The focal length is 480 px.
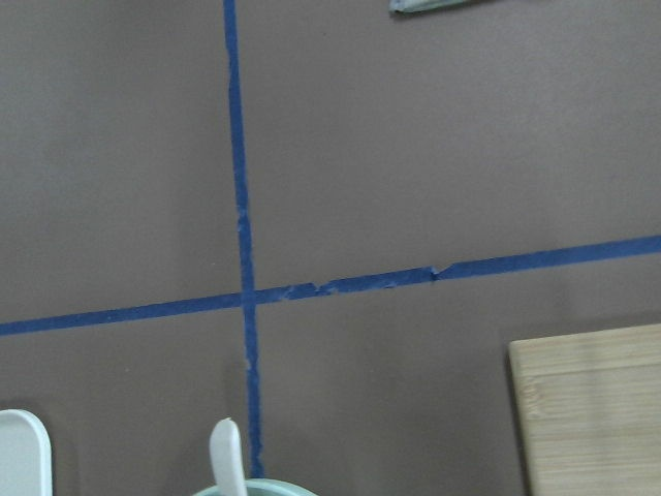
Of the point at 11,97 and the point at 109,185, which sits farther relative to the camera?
the point at 11,97

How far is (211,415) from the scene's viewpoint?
327 millimetres

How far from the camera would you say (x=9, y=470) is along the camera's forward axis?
35.8 cm

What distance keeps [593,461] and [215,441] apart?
0.655 ft

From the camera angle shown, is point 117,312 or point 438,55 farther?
point 117,312

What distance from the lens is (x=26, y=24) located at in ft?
1.43

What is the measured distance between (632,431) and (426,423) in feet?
0.36

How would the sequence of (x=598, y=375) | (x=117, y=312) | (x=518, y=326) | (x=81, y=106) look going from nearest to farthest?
1. (x=598, y=375)
2. (x=518, y=326)
3. (x=117, y=312)
4. (x=81, y=106)

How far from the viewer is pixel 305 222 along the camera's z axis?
333 millimetres

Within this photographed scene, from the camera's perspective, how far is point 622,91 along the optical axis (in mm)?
294

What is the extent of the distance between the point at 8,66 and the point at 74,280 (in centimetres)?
22.0

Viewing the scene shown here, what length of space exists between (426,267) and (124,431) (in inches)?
9.57

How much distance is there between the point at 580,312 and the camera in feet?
0.92

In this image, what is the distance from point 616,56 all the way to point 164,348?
359 mm

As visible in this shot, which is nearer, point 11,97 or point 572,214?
point 572,214

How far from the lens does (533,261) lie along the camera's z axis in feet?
0.95

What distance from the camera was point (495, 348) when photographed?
0.944ft

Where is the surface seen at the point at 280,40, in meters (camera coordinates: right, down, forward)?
(-0.039, -0.157, 0.363)

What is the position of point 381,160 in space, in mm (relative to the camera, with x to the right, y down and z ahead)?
(34, -59, 327)

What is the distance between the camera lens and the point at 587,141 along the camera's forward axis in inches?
11.60

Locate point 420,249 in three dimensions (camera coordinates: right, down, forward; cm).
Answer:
(5.8, 0.2, 31.0)

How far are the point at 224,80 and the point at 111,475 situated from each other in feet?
0.99

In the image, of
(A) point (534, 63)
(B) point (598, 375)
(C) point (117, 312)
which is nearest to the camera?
(B) point (598, 375)
